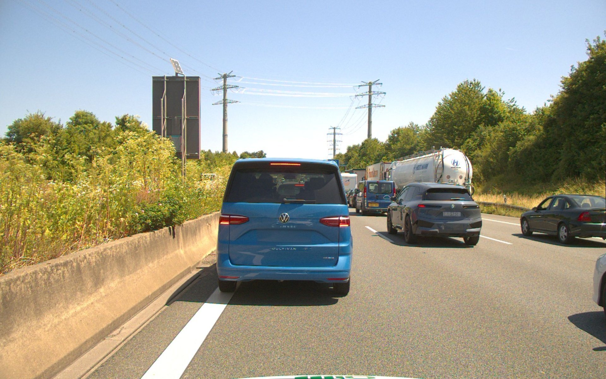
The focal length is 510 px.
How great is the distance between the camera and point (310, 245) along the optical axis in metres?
6.66

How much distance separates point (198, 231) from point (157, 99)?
4.50 metres

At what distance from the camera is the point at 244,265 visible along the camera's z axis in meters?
6.63

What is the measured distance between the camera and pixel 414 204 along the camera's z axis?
45.9 ft

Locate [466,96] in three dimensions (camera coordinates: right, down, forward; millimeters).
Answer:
(21024, -11400, 67586)

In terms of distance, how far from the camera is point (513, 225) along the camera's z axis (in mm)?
21754

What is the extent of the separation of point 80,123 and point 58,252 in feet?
268

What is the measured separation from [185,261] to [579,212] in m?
11.3

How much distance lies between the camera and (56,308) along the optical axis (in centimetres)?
454

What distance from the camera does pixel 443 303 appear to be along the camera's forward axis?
22.3 feet

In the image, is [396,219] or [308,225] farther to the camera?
[396,219]

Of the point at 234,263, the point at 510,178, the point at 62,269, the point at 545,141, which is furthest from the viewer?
the point at 510,178

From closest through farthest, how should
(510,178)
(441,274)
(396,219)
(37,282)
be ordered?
(37,282) → (441,274) → (396,219) → (510,178)

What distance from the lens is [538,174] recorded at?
4154 cm

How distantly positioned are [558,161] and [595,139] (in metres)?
3.74

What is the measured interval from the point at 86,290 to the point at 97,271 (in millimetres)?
340

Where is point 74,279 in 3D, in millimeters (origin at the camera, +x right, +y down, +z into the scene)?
(-2248, 857, 4904)

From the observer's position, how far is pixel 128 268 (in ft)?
21.1

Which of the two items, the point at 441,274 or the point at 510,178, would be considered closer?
the point at 441,274

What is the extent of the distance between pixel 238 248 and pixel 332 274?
1.27 metres

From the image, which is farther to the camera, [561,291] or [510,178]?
[510,178]

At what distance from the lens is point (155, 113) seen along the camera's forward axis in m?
13.5

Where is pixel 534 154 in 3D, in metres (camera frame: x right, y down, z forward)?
(18.86, -2.56, 42.41)
